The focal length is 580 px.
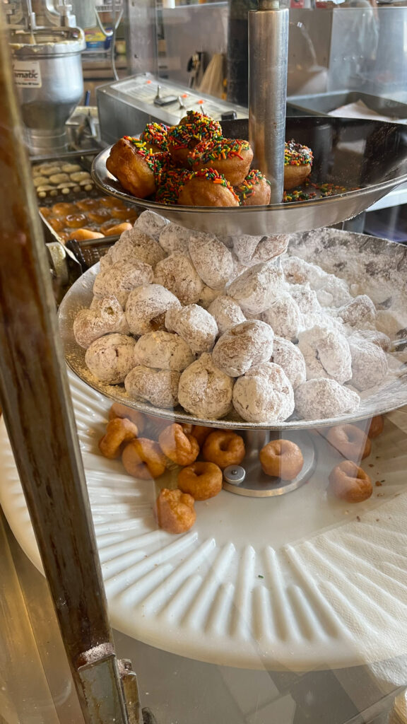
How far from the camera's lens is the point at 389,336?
70 centimetres

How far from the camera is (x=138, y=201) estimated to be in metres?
0.55

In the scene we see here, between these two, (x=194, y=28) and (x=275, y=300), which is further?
(x=194, y=28)

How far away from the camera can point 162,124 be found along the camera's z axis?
82 centimetres

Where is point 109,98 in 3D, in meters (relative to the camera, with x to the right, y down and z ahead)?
(-0.17, -0.47, 1.05)

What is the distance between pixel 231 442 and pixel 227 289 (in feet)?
0.63

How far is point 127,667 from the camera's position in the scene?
45 cm

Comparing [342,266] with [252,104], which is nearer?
[252,104]

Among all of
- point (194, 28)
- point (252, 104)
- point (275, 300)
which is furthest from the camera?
point (194, 28)

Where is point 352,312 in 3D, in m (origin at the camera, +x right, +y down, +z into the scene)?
(0.19, -0.06, 0.75)

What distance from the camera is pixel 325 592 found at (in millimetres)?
495

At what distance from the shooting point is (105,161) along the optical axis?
27.2 inches

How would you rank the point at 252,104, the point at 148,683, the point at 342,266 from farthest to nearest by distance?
the point at 342,266 > the point at 252,104 > the point at 148,683

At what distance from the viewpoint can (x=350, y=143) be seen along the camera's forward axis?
659 mm

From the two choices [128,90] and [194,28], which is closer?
[128,90]

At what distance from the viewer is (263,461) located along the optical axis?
70 cm

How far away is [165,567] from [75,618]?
0.60ft

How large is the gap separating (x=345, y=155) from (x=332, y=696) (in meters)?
0.54

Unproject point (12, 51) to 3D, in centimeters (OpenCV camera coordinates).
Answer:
(-7, -11, 21)

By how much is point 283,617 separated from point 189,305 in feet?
1.18

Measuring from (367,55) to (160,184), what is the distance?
1.08 m

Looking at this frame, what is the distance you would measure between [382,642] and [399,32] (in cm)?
131

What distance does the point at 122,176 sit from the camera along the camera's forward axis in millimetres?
632
